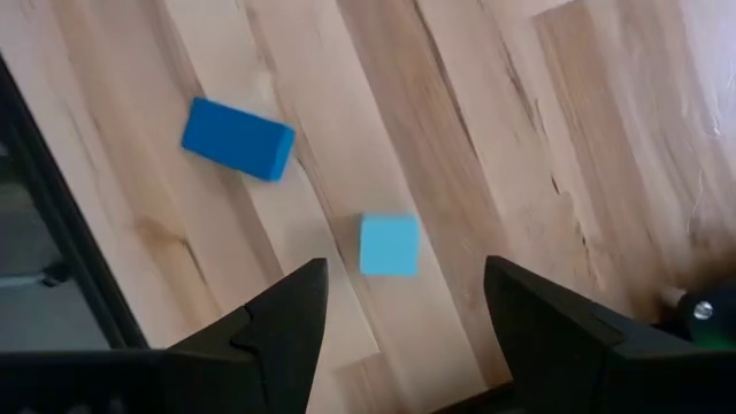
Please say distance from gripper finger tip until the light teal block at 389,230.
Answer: approx 82 millimetres
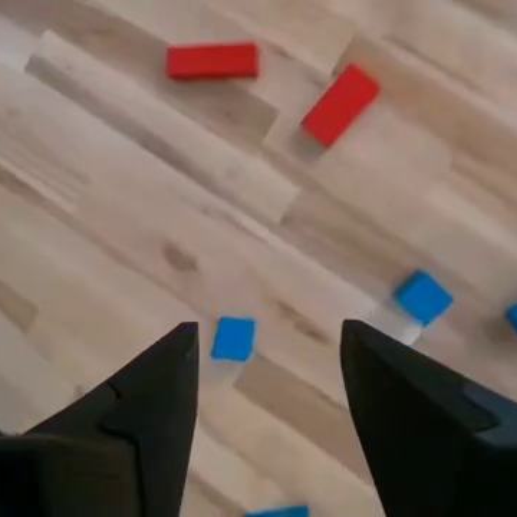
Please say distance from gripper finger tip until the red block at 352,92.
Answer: approx 301 millimetres
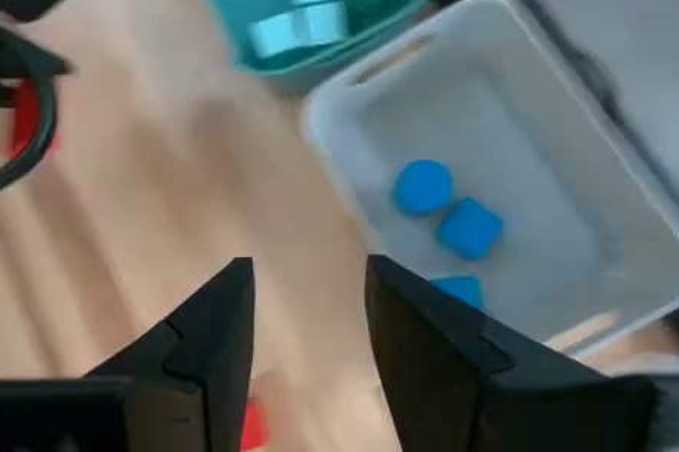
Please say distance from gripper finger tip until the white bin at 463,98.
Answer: approx 296 millimetres
